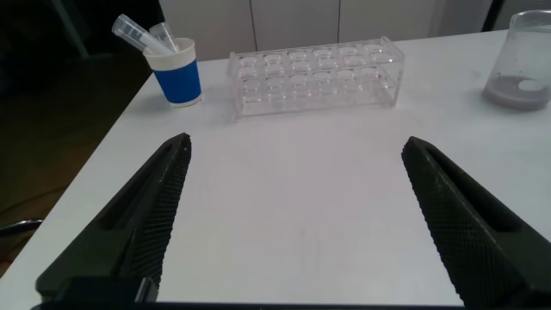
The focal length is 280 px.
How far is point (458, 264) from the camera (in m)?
0.082
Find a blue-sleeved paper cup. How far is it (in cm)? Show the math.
Position in the image: (175, 67)
Endpoints: (158, 80), (196, 67)
Size in pixels = sqrt((196 - 158)**2 + (80 - 67)**2) = 40 px
Actual size ~ 6.2 cm
Distance = focal length * actual size / size in pixels = 280 * 6.2 / 40 = 43.4 cm
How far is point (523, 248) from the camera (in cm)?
6.7
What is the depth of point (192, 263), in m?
0.251
